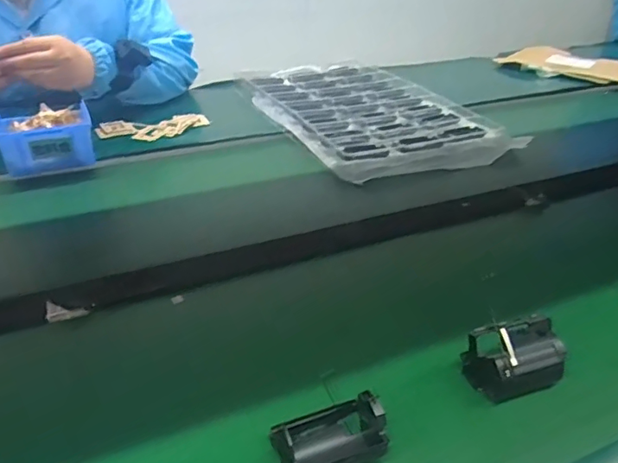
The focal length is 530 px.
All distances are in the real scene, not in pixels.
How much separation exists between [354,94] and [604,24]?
1548 millimetres

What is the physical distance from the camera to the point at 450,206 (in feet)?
2.112

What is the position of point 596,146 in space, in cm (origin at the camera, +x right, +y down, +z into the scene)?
(65.0, -19.2, 119.8)

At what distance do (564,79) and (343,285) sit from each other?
0.849 meters

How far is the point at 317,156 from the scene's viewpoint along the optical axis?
2.620ft

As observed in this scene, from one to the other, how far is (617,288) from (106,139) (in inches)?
28.31

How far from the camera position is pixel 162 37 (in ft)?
3.308

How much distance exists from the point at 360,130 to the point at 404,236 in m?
0.283

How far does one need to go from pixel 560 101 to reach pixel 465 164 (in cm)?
62.1

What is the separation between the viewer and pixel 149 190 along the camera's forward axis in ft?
2.661

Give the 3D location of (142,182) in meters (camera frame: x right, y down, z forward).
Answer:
(-0.253, -0.074, 0.802)

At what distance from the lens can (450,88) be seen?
1.431 meters

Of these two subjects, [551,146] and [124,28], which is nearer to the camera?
[124,28]

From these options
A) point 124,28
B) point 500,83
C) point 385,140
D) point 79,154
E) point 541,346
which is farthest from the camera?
point 500,83

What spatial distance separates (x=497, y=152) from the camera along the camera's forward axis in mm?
799

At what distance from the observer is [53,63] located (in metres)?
0.770

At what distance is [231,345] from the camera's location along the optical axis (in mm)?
560

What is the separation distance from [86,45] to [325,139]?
0.422m

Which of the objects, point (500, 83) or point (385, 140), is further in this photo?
point (500, 83)

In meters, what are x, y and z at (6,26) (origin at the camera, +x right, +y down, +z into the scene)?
(-0.549, -0.372, 0.961)

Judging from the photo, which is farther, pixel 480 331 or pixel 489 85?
pixel 489 85

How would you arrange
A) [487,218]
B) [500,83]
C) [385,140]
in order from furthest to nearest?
[500,83] > [385,140] > [487,218]

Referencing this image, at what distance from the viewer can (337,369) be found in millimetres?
560
